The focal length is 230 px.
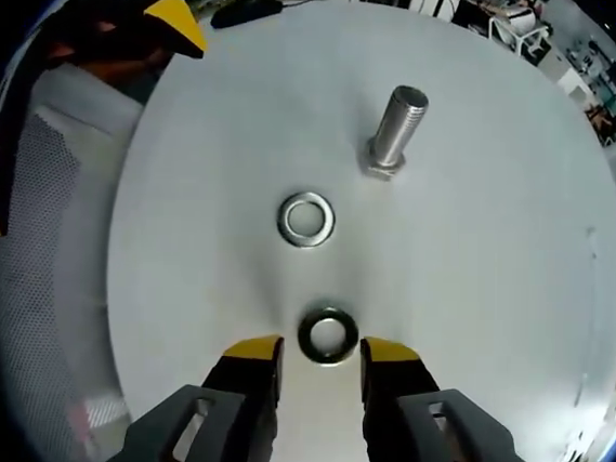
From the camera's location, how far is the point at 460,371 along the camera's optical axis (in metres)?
0.111

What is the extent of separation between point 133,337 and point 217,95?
21.7 cm

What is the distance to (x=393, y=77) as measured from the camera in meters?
0.176

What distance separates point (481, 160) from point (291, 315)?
7.75 inches

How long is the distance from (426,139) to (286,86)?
126 millimetres

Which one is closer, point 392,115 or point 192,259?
point 392,115

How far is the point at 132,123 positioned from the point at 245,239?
20.0 cm

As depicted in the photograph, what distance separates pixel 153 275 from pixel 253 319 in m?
0.082

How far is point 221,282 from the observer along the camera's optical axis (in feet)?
0.435

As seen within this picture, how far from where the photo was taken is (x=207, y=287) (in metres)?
0.132

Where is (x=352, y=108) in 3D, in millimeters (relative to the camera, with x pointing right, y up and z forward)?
(35, 99, 164)

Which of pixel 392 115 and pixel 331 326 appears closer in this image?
pixel 392 115

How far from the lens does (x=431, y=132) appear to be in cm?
15.8

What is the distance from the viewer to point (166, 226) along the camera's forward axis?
0.471 ft

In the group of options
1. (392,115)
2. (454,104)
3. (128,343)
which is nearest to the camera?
(392,115)

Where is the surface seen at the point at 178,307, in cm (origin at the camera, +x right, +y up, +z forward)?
(-8.6, -5.0, 12.9)

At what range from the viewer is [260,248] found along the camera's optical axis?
0.137 m

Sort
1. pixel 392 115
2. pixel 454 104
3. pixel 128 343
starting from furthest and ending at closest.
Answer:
pixel 454 104 > pixel 128 343 > pixel 392 115

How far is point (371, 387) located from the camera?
0.212 feet

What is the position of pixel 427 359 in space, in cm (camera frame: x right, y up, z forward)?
(7.6, -8.2, 11.6)

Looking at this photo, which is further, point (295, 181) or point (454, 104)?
point (454, 104)

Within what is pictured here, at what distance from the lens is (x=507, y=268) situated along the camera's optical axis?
12.8 centimetres

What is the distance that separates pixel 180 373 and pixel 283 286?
99mm
